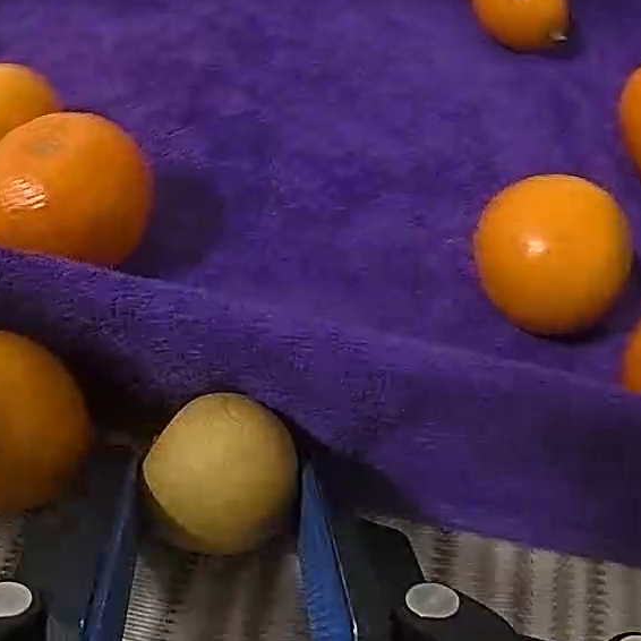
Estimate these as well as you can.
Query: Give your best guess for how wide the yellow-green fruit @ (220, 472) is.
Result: 0.9 inches
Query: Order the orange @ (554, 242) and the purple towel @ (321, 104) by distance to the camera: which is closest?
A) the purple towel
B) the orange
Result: B
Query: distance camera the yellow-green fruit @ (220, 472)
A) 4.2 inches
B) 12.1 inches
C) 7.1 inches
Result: A
